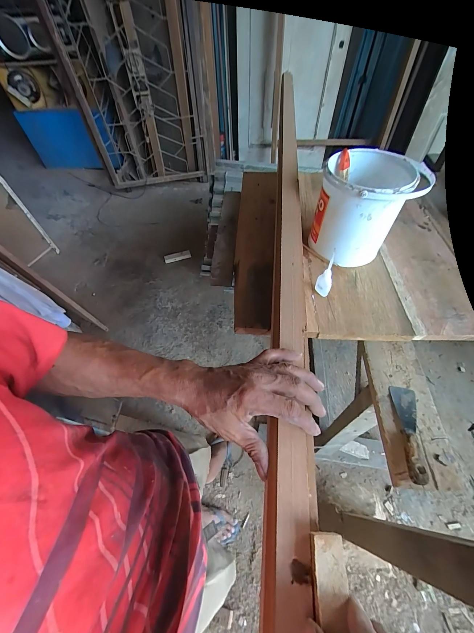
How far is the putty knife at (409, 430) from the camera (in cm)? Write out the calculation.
Edge pixels: (399, 386), (422, 486)
True size parallel to the image plane ≈ 18.2 cm
Size in pixels = √((422 - 399)² + (486 - 386)²) = 103 px
Focal length ≈ 260 px
Distance = focal length × true size / size in pixels = 260 × 18.2 / 103 = 45.9 cm
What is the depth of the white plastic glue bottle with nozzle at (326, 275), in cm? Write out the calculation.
Edge pixels: (334, 251), (319, 295)
True size parallel to the image plane ≈ 9.8 cm
Size in pixels = √((334 - 319)² + (295 - 251)²) = 46 px
Distance = focal length × true size / size in pixels = 260 × 9.8 / 46 = 55.4 cm
